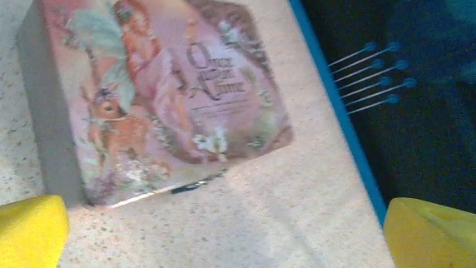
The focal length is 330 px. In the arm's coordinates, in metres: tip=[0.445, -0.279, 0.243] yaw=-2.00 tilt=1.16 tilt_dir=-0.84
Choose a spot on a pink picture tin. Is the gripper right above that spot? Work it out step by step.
Pink picture tin: at (152, 91)
Where the gripper would land: (24, 252)
Error right in the picture: about 0.042 m
Error up in the picture: about 0.117 m
Picture right, in the arm's axes = (cos(yaw), sin(yaw)) = (cos(-2.00), sin(-2.00)) = (-0.416, -0.909)
Picture up, in the arm's axes = (-sin(yaw), cos(yaw)) = (0.909, -0.416)
Move = error right * picture right + error up * picture up = 0.042 * (-0.416, -0.909) + 0.117 * (0.909, -0.416) = (0.089, -0.087) m
Target = tip + move = (0.445, -0.279) + (0.089, -0.087) = (0.534, -0.366) m
Length of the move = sqrt(0.089^2 + (-0.087)^2) = 0.124 m
Lined up (within 0.02 m)? 0.124 >= 0.02, so no
